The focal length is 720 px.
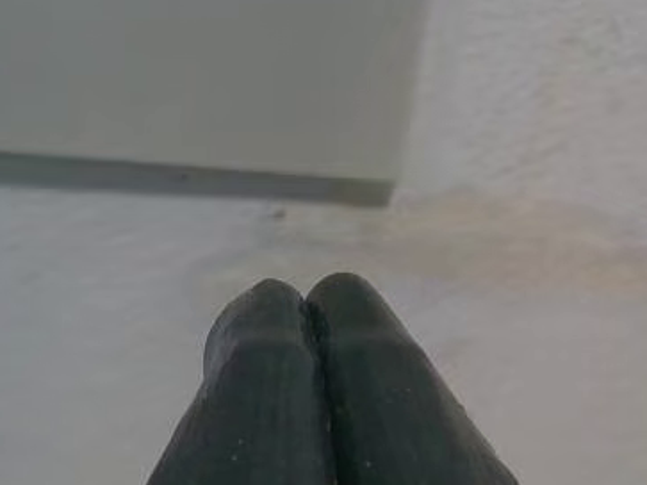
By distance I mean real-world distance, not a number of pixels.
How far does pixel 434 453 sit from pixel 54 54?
0.697ft

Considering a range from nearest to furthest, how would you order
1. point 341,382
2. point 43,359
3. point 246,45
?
point 341,382 → point 246,45 → point 43,359

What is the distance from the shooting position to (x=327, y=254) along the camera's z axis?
0.27m

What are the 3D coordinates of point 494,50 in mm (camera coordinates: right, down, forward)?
(54, -62, 250)

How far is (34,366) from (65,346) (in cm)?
1.6

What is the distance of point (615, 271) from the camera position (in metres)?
0.28

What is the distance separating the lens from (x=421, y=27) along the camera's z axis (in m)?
0.24

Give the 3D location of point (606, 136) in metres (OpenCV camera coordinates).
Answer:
(0.095, -0.036, 0.266)

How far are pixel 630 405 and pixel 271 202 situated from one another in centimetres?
16.4

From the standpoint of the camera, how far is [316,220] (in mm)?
267

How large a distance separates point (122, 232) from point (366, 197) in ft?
0.29

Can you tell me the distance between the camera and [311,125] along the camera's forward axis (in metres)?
0.25

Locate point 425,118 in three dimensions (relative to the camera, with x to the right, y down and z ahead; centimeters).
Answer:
(3.3, -4.1, 25.5)

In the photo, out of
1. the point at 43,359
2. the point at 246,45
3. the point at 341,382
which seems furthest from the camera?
the point at 43,359

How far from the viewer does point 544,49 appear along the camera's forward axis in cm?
25.3

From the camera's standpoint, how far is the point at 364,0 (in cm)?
23.8

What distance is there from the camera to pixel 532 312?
11.33 inches

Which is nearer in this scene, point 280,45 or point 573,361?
point 280,45

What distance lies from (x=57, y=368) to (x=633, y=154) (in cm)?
22.4

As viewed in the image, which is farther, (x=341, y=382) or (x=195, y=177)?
(x=195, y=177)

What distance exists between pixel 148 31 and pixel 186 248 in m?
0.08

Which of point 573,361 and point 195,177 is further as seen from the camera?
point 573,361

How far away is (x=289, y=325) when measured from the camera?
0.08 m
